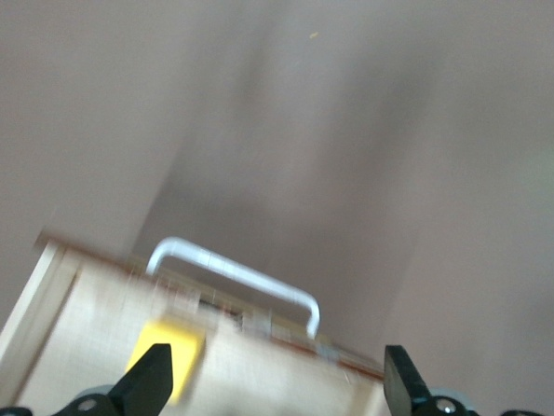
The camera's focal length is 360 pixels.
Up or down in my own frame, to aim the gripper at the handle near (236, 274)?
down
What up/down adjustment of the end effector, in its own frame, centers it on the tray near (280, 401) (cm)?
15.7 down
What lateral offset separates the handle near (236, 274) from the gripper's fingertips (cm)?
7.6 left
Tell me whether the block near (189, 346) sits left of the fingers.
Yes.
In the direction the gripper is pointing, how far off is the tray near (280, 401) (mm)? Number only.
233
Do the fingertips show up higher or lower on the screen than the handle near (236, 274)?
Lower.
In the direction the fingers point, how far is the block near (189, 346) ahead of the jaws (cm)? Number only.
21.2
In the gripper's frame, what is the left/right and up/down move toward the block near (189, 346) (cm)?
10.9 left / 8.3 down
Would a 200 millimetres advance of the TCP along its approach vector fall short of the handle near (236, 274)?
Yes.
